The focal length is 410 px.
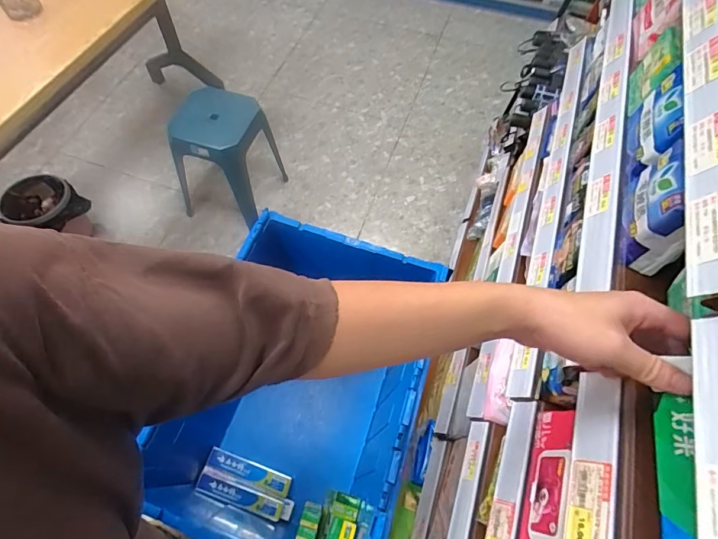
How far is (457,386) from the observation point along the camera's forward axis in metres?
1.09

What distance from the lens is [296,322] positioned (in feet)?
1.12

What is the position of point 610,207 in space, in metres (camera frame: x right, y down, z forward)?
(0.320, -0.080, 0.551)

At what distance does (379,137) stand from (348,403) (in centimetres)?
160.9

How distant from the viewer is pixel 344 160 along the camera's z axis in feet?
7.15

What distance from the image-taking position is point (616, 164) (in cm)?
58.6

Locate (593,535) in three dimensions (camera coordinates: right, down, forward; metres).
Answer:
(0.191, 0.218, 0.350)

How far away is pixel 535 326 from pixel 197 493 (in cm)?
81.4

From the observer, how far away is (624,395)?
0.38m

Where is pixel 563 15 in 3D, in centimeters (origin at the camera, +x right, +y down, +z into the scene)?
(78.7, -98.6, 165.6)

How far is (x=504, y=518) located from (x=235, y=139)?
152.3 cm

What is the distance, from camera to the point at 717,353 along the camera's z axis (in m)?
0.29

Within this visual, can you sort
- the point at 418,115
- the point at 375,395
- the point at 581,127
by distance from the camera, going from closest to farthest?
the point at 581,127, the point at 375,395, the point at 418,115

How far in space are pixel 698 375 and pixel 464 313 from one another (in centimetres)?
15.6

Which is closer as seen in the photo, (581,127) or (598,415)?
(598,415)

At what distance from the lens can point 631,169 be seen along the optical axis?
556 millimetres

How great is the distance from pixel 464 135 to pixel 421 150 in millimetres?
254

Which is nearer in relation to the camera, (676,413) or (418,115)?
(676,413)

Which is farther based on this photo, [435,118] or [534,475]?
[435,118]

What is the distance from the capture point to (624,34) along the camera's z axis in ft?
2.35

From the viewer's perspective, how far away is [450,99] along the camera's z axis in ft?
8.32

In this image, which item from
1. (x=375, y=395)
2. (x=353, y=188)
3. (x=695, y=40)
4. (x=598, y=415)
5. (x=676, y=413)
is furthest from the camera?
(x=353, y=188)

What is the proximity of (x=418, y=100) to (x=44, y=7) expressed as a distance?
1878 mm
